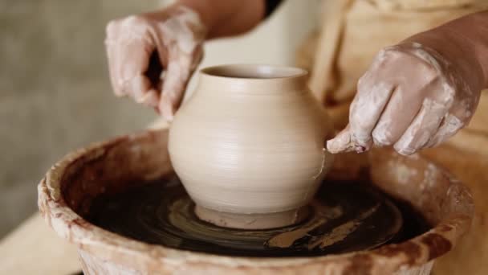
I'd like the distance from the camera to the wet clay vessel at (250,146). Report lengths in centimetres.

68.2

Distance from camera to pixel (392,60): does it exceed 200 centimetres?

No

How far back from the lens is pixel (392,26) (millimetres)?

924

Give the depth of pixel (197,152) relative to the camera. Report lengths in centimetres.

70.2

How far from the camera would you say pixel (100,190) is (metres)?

0.811

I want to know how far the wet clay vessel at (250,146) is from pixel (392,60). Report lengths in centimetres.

15.0

